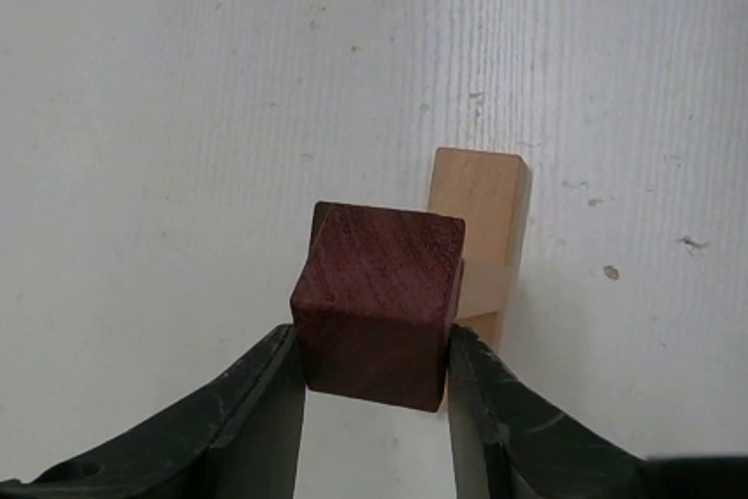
- Verify: width of the dark reddish-brown cube > 20 mm?
[a] Yes
[b] No
- a
- depth from camera for the dark reddish-brown cube
[a] 127 mm
[b] 228 mm
- a
